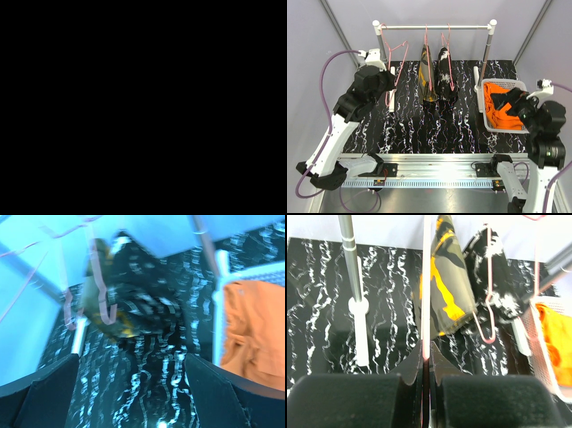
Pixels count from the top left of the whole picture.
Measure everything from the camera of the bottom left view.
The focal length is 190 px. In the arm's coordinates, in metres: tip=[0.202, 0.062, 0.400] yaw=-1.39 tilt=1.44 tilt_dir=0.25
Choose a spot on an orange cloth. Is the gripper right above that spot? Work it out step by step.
Orange cloth: at (256, 329)
Spot straight below the gripper: (214, 414)
Error right in the image ≈ 0.135 m
Error up in the image ≈ 0.153 m
Image right, in the arm's axes = (cos(yaw), sin(yaw)) = (cos(-1.39), sin(-1.39)) = (0.180, -0.984)
Image up, in the arm's axes = (-sin(yaw), cos(yaw)) = (0.984, 0.180)
Move = error right × image right + error up × image up = 0.135 × (0.180, -0.984) + 0.153 × (0.984, 0.180) = (0.175, -0.105) m
Target = tip + move = (0.202, 0.062) + (0.175, -0.105) = (0.377, -0.043) m
Length of the move = √(0.175² + (-0.105)²) = 0.204 m
Lined up (within 0.02 m)? 0.204 ≥ 0.02, so no
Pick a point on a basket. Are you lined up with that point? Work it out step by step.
Basket: at (219, 310)
Spot straight below the gripper: (214, 414)
Error right in the image ≈ 0.075 m
Error up in the image ≈ 0.211 m
Image right, in the arm's axes = (cos(yaw), sin(yaw)) = (cos(-1.39), sin(-1.39)) = (0.180, -0.984)
Image up, in the arm's axes = (-sin(yaw), cos(yaw)) = (0.984, 0.180)
Move = error right × image right + error up × image up = 0.075 × (0.180, -0.984) + 0.211 × (0.984, 0.180) = (0.221, -0.036) m
Target = tip + move = (0.202, 0.062) + (0.221, -0.036) = (0.423, 0.026) m
Length of the move = √(0.221² + (-0.036)²) = 0.224 m
Lined up (within 0.02 m)? 0.224 ≥ 0.02, so no
